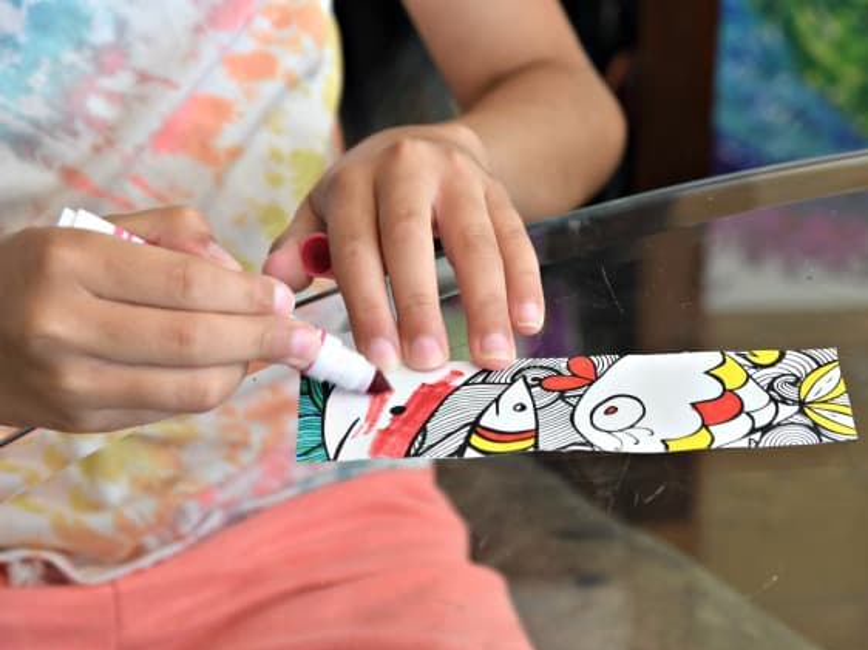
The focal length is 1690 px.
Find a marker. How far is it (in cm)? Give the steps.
Position in the image: (328, 354)
Opposite edges: (65, 209), (389, 388)
Apparent size = √((389 − 65)² + (388 − 209)²) = 370 px
Physical size ≈ 10.5 cm
Depth = focal length × physical size ÷ apparent size = 1690 × 10.5 ÷ 370 = 48.0 cm
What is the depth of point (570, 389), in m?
0.494
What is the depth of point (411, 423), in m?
0.479
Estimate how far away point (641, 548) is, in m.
0.467
